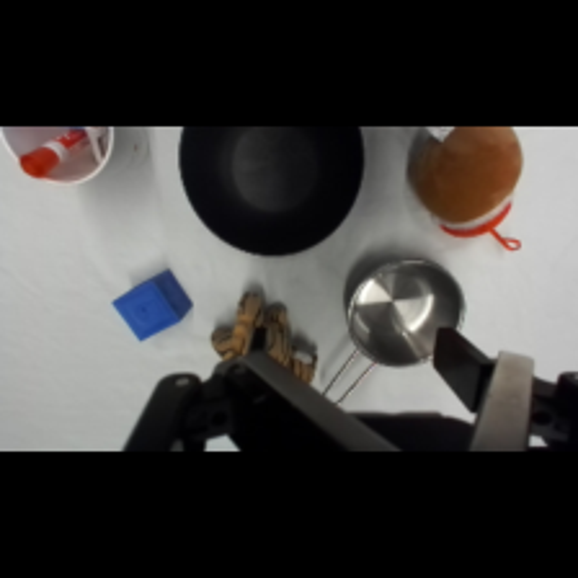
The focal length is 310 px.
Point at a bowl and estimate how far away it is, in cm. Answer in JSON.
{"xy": [272, 181], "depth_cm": 35.8}
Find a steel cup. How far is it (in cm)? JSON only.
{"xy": [403, 310], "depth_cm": 40.6}
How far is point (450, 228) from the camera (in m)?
0.36
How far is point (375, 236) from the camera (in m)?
0.38
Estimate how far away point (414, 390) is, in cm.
44.8
